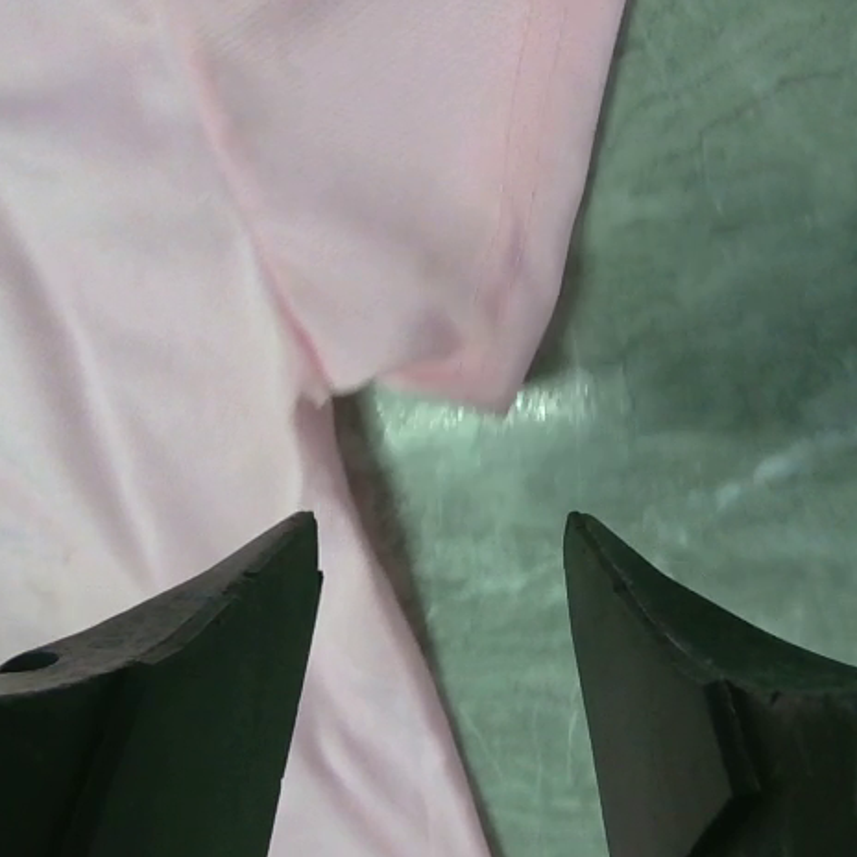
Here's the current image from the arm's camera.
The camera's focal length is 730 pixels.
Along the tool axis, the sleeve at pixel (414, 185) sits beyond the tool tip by 6cm.
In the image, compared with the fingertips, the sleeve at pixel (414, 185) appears higher.
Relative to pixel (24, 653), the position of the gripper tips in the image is higher.
